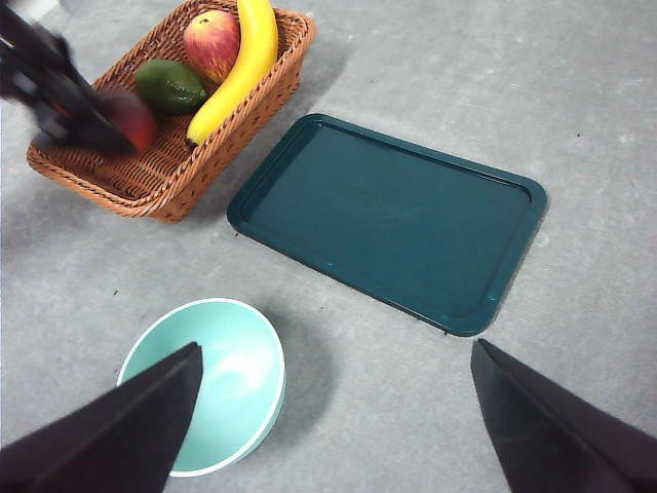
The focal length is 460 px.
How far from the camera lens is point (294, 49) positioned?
0.473 metres

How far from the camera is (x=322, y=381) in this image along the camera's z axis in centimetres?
35.8

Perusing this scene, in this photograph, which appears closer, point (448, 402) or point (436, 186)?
point (448, 402)

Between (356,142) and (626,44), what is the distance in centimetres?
30.7

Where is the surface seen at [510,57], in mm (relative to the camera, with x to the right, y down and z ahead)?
(191, -207, 511)

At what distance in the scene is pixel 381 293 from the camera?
0.382 meters

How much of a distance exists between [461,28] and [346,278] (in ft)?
1.162

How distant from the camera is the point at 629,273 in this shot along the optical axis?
363 millimetres

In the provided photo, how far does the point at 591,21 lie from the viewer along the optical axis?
51.9 cm

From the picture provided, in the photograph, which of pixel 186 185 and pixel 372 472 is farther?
pixel 186 185

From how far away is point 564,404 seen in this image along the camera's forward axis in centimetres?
8.7

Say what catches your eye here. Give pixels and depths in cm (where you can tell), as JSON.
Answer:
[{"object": "dark green tray", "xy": [389, 220], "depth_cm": 42.2}, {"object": "apple", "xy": [210, 43], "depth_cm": 49.9}, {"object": "banana", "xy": [234, 72], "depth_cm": 48.4}, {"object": "dull green fruit", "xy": [168, 87], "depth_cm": 49.4}, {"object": "teal bowl", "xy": [206, 380]}]

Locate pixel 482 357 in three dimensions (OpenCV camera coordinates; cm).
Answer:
(3.6, 2.8, 11.3)

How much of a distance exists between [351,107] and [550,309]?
0.294 metres

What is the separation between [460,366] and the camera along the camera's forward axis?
34.7 centimetres

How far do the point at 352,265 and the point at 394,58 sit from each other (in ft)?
0.917

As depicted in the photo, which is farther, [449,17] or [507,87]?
[449,17]

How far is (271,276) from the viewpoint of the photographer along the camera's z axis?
0.415 m
